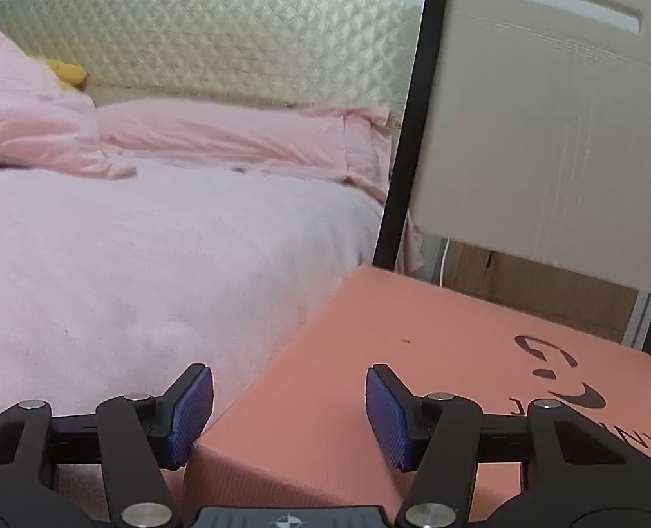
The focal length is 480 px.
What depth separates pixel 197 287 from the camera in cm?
23.0

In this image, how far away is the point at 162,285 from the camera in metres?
0.22

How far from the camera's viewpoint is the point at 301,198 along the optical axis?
53.7 centimetres

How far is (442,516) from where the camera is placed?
6.2 centimetres

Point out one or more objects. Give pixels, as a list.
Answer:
- salmon-pink box [422, 345]

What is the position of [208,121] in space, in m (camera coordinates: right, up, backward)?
(-0.228, 0.282, -0.905)

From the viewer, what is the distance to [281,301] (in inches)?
11.05

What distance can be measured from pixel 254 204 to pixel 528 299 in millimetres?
647

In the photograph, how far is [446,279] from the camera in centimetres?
93.6

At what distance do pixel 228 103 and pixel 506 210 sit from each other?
0.99 meters

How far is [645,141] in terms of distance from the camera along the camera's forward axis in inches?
15.63

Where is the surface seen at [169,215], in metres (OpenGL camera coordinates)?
(-0.111, 0.035, -0.328)

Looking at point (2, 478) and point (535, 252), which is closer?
point (2, 478)

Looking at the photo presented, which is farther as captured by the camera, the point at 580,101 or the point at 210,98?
the point at 210,98

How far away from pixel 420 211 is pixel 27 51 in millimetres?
1609

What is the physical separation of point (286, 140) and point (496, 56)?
535mm

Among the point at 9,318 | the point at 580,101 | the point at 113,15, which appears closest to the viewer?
the point at 9,318

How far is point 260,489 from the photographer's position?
4.40 inches
